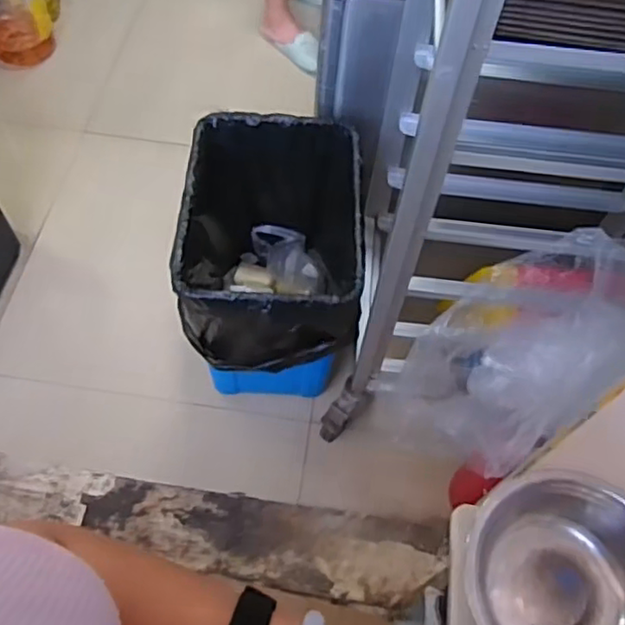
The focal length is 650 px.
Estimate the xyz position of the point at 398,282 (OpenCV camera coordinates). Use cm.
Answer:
(13.7, -4.9, 103.2)

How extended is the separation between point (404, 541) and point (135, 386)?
0.71 meters

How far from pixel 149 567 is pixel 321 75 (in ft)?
3.86

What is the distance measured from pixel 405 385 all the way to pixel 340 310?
7.18 inches

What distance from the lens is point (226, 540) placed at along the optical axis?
1440 mm

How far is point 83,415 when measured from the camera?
1527mm

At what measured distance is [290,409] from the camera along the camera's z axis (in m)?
1.56

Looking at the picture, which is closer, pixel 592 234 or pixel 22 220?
pixel 592 234

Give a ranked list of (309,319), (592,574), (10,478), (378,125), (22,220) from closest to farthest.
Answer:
(592,574), (309,319), (378,125), (10,478), (22,220)

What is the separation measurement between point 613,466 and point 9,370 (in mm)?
1382

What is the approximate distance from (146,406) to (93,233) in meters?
0.51

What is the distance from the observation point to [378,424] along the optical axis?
1.49 m

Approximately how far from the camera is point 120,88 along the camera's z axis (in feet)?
6.63

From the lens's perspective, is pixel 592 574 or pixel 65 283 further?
pixel 65 283

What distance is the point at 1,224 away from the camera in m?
1.61

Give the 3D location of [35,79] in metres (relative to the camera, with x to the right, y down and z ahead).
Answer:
(-0.919, -0.772, 2.102)

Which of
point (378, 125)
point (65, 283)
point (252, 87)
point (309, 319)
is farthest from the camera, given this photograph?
point (252, 87)

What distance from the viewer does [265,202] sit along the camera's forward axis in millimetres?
1469

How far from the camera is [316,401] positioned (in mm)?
1572

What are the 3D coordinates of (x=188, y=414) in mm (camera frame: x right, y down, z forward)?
(-296, 240, 1543)

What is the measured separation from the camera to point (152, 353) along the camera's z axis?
1.56m

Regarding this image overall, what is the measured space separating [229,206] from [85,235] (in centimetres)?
46.6

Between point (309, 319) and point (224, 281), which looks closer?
point (309, 319)
